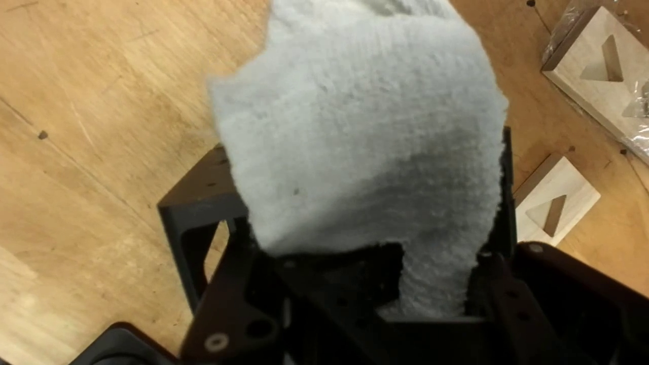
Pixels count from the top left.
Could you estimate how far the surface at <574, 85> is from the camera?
26.8 centimetres
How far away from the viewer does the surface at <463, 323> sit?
9.5 centimetres
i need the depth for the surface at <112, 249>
26.3 centimetres
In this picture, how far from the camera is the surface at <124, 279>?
27.0 centimetres
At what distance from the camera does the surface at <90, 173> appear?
24.9 centimetres
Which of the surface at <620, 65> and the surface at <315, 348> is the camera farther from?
the surface at <620, 65>
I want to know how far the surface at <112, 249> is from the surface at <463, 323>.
25.1 centimetres
